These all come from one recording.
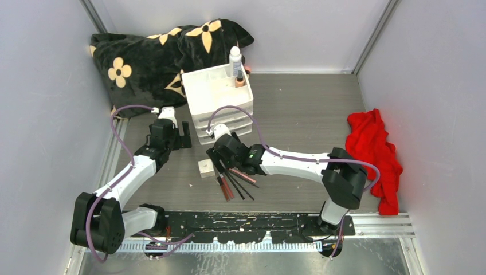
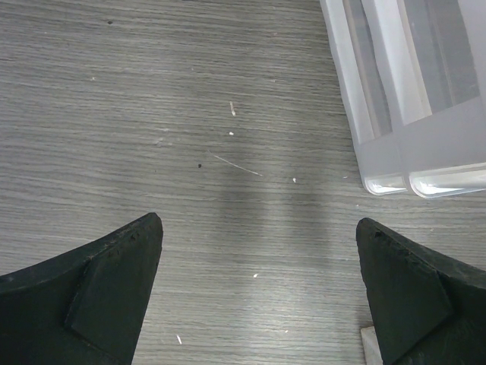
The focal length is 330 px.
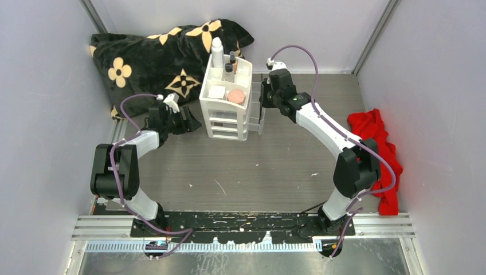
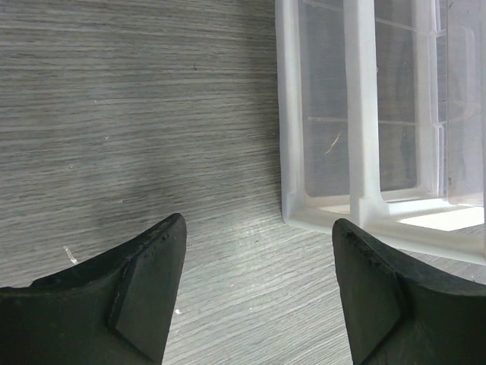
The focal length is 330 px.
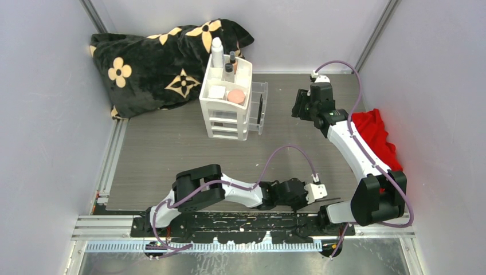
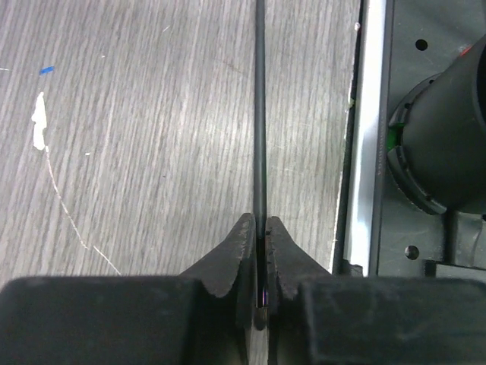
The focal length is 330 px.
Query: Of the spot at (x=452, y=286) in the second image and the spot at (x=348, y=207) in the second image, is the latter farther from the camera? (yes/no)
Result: Yes.
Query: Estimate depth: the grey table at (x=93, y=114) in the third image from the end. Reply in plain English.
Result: Around 17.6 cm.
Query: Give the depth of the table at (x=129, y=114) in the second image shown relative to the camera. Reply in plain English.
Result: Estimated at 23.6 cm.
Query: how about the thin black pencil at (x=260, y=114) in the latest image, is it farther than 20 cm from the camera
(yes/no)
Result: No.
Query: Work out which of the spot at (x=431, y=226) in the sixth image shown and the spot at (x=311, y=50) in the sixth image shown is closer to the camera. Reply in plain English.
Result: the spot at (x=431, y=226) in the sixth image shown
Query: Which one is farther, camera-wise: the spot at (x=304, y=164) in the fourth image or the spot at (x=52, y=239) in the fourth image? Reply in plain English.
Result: The spot at (x=304, y=164) in the fourth image is more distant.
